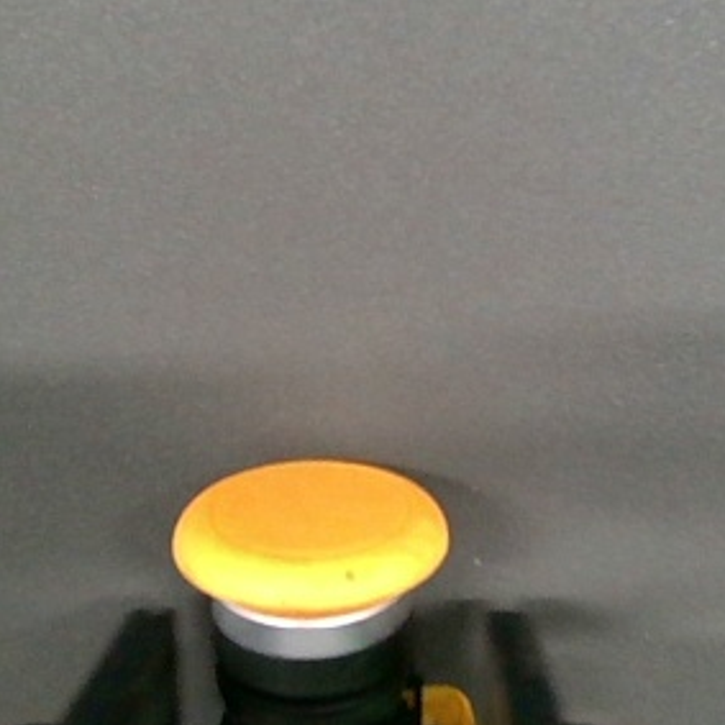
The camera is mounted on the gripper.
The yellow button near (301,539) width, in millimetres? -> 39
